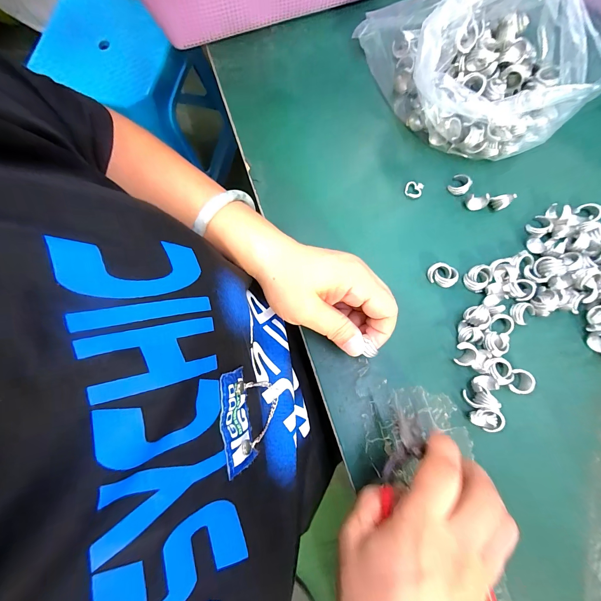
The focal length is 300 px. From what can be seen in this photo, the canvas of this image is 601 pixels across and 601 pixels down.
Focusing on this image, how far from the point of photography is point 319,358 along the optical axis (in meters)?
0.262

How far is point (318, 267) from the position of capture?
0.687 feet

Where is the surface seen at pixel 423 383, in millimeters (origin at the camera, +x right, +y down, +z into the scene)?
(104, 70, 255)

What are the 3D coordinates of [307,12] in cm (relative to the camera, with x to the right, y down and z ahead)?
(0.8, -32.0, 33.5)

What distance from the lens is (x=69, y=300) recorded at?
0.369ft

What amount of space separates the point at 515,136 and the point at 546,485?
301 mm

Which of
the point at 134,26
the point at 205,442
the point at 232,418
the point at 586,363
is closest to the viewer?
the point at 205,442

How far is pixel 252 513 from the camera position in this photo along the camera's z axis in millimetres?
163

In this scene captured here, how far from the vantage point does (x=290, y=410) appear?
219 mm

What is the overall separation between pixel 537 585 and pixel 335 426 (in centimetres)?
18.3

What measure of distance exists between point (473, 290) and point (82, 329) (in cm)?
28.3

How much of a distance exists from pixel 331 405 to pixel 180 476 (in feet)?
0.476

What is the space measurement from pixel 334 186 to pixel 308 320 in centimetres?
15.6

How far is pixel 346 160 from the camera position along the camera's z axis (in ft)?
0.990

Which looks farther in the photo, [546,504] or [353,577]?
[546,504]

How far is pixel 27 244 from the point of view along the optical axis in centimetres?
10.7

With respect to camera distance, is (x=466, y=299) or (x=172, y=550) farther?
(x=466, y=299)

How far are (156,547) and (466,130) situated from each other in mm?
364

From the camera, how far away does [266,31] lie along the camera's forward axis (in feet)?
1.105

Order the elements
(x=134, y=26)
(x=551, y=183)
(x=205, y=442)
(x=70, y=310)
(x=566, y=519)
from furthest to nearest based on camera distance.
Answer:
(x=134, y=26), (x=551, y=183), (x=566, y=519), (x=205, y=442), (x=70, y=310)

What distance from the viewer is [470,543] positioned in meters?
0.162

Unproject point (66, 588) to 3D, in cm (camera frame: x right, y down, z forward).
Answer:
(-7.7, 9.5, 9.9)

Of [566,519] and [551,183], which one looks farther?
[551,183]
